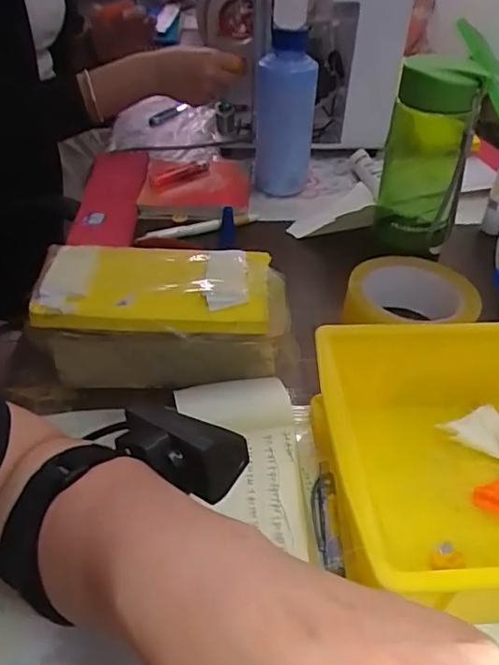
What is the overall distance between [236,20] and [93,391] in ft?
2.532

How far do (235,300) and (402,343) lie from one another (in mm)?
117

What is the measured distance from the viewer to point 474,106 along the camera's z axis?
43.1 cm

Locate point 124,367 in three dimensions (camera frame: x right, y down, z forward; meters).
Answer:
(-0.091, 0.025, 0.397)

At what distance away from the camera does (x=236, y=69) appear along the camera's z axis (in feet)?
2.386

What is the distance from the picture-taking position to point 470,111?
429 millimetres

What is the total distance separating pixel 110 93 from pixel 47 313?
0.479 metres

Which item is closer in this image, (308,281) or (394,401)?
(394,401)

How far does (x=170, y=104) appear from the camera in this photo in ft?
3.080

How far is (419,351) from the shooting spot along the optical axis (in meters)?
0.377

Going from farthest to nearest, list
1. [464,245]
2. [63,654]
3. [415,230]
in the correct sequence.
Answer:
[464,245] > [415,230] > [63,654]

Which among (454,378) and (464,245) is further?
(464,245)

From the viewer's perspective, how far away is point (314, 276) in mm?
560

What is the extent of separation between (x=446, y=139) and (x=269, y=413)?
0.311 meters

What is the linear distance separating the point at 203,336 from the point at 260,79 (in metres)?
0.431

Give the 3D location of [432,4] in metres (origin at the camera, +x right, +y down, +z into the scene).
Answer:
(0.328, -0.587, 0.983)

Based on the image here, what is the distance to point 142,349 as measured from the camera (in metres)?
0.386

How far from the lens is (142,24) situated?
32.98 inches

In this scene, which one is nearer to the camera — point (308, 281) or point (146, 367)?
point (146, 367)

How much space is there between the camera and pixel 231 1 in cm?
86.3

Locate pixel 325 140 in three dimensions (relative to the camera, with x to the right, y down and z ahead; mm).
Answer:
(108, -275, 786)

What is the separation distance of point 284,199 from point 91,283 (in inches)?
14.82

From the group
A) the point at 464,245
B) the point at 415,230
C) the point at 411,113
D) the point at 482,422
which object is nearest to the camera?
the point at 482,422
